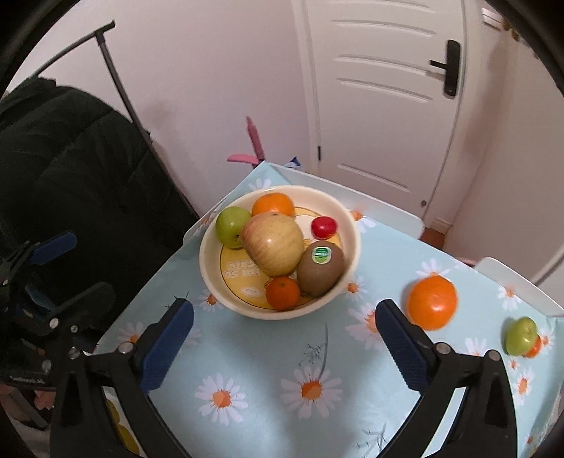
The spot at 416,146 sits 86.6 centimeters from the camera.
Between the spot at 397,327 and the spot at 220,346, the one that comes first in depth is the spot at 397,327.
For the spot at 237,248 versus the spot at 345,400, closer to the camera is the spot at 345,400.
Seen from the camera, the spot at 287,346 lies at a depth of 21.4 centimeters.
